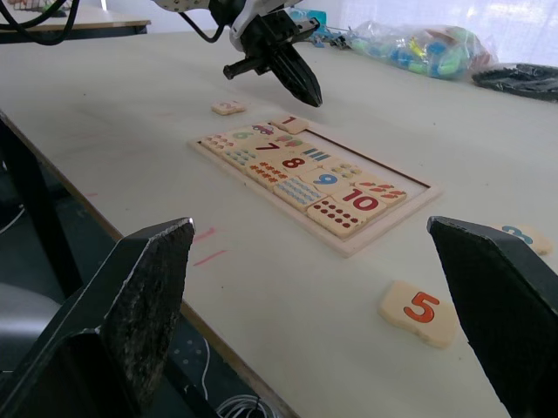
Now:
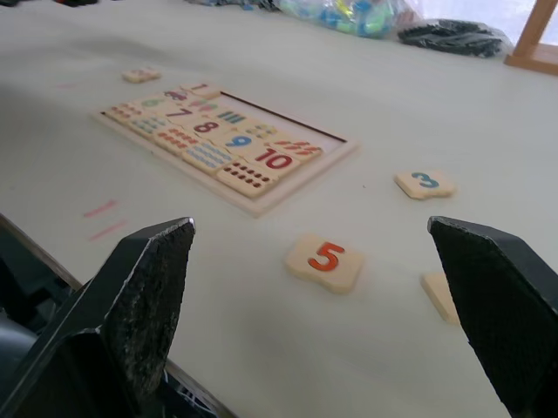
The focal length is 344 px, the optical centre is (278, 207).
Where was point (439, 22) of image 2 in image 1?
[518, 66]
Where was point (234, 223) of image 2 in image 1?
[326, 262]
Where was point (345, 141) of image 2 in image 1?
[429, 187]
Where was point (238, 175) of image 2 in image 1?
[328, 213]
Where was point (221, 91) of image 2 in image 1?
[304, 128]
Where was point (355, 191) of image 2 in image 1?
hidden
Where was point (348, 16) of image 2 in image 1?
[421, 57]
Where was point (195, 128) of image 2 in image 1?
[284, 163]
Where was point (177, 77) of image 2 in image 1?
[261, 111]
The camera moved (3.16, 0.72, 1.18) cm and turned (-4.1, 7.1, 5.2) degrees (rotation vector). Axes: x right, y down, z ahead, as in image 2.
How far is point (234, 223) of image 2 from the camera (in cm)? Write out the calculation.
Match in image 1: (326, 262)
Lens distortion: small
With the camera's turn undone = (326, 262) rotated by (4.1, -7.1, -5.2) degrees = (286, 234)
Disparity in x = 286 − 234 = 52 px
Pixels from centre = 286 − 278 = 8 px
Depth = (focal length × move right − pixels from centre × move ahead) ÷ disparity = (344 × 3.16 − 8 × 1.18) ÷ 52 = (1087.04 − 9.44) ÷ 52 = 1077.6 ÷ 52 = 20.7 cm
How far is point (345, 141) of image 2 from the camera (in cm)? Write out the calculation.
Match in image 1: (429, 187)
Lens distortion: small
With the camera's turn undone = (429, 187) rotated by (4.1, -7.1, -5.2) degrees = (378, 152)
Disparity in x = 378 − 345 = 33 px
Pixels from centre = 378 − 278 = 100 px
Depth = (focal length × move right − pixels from centre × move ahead) ÷ disparity = (344 × 3.16 − 100 × 1.18) ÷ 33 = (1087.04 − 118) ÷ 33 = 969.04 ÷ 33 = 29.4 cm
